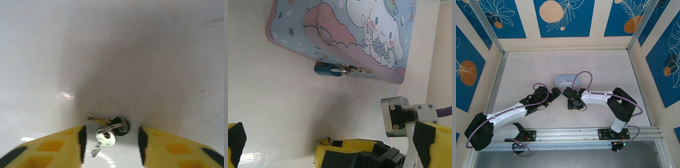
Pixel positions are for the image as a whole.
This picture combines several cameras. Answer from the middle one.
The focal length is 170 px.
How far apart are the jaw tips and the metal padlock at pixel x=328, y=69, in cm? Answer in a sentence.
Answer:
The metal padlock at pixel x=328, y=69 sits 10.7 cm from the gripper's fingertips.
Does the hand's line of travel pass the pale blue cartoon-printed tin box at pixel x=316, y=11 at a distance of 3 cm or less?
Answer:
no
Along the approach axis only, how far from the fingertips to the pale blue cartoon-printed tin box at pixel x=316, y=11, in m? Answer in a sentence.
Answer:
In the gripper's forward direction, the gap from the tips to the pale blue cartoon-printed tin box at pixel x=316, y=11 measures 0.047 m.
